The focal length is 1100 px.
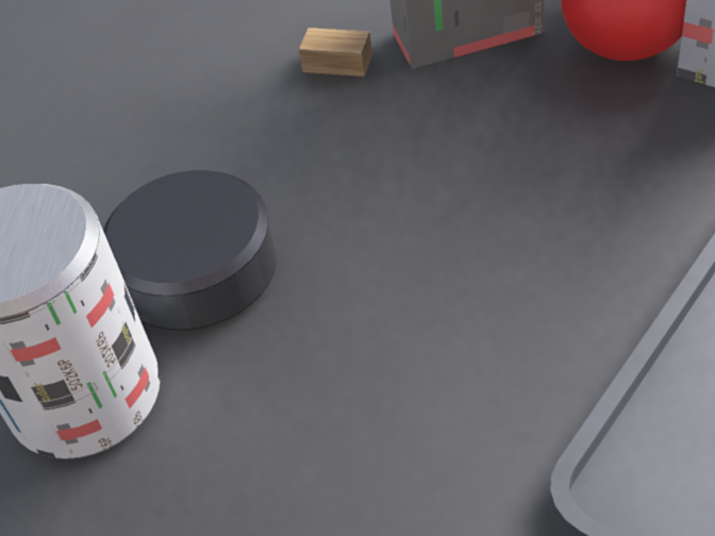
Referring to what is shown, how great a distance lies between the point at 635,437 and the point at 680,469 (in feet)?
0.074

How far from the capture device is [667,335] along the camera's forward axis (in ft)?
1.629

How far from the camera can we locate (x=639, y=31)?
598 mm

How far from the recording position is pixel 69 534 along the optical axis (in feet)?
1.555

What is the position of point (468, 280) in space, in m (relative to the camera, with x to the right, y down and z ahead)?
(0.055, 0.006, 0.544)

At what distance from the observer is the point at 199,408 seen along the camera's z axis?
0.510 metres

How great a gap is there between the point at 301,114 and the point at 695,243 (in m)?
0.234

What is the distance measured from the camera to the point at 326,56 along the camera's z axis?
25.73 inches

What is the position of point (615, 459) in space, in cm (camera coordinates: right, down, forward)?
(10.9, 8.1, 46.6)

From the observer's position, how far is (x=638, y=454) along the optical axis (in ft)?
1.531

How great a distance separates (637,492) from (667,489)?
0.012 meters

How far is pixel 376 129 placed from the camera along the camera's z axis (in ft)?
2.053

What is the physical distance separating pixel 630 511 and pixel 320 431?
137 millimetres

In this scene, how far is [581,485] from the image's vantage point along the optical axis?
0.460 metres

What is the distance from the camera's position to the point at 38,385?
0.452 metres

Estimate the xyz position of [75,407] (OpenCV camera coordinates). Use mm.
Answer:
(-121, 60, 468)
